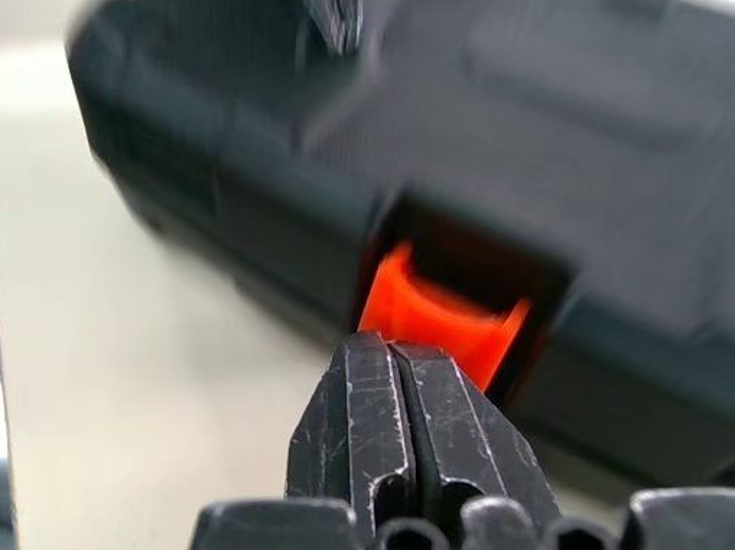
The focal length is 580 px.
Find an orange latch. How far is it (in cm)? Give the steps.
Position in the image: (435, 308)
Edges: (374, 280), (508, 347)
Size in the image = sqrt((508 - 374)^2 + (347 - 280)^2) = 150 px
Actual size: about 2.7 cm
Depth = focal length * actual size / size in the image = 580 * 2.7 / 150 = 10.4 cm
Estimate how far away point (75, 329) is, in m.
0.154
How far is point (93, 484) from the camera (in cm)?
13.4
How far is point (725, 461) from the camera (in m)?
0.104
